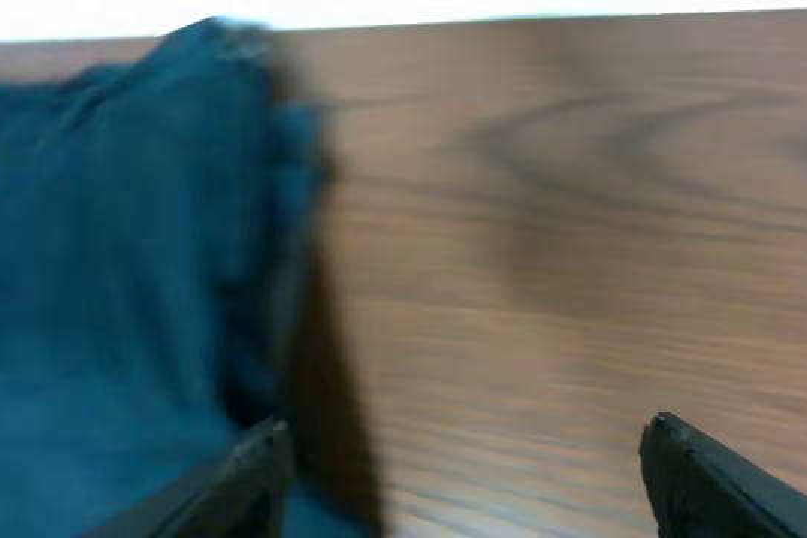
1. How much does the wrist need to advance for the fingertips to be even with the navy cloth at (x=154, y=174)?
19.4 cm.
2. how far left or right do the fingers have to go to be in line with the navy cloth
17.5 cm to the left.
